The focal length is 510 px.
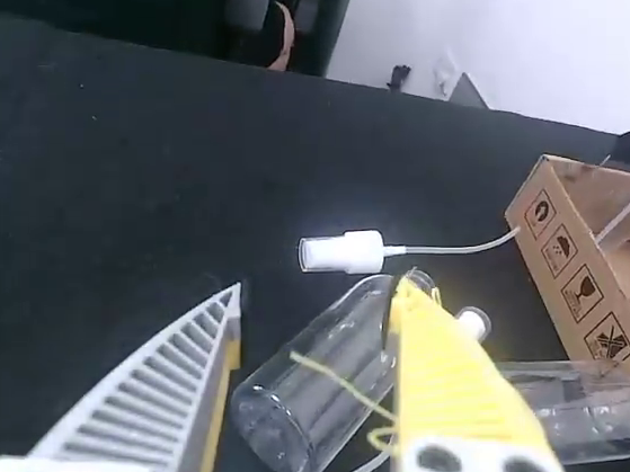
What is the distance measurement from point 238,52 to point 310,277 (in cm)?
70.2

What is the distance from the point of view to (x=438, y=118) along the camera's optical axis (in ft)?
1.437

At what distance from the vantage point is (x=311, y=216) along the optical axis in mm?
300

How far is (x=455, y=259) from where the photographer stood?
0.309m

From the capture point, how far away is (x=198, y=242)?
0.263 meters

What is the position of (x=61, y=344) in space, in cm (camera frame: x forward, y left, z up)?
(20.6, 10.2, -4.4)

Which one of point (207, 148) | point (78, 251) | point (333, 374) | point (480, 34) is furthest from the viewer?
point (480, 34)

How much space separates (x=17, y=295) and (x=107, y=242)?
0.151 ft

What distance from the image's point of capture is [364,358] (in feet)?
0.661

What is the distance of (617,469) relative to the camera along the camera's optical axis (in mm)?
234

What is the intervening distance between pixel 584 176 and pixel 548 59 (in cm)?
101.1

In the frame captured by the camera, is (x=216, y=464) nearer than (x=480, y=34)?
Yes

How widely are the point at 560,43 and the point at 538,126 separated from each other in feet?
2.715

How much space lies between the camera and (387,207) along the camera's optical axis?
12.85 inches

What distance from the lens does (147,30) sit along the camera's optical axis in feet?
2.235

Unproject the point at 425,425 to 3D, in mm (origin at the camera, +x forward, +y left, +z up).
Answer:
(88, -19, -32)

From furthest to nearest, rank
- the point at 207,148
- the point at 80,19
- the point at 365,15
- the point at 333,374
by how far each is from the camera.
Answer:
the point at 365,15, the point at 80,19, the point at 207,148, the point at 333,374

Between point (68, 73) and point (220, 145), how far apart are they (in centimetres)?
11.7

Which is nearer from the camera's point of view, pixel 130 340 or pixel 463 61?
pixel 130 340

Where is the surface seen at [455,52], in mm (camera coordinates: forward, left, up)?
(1656, -453, 592)

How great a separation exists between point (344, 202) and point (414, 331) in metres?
0.207

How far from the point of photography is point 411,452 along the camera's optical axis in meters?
0.079

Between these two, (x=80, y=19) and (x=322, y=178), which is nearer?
(x=322, y=178)
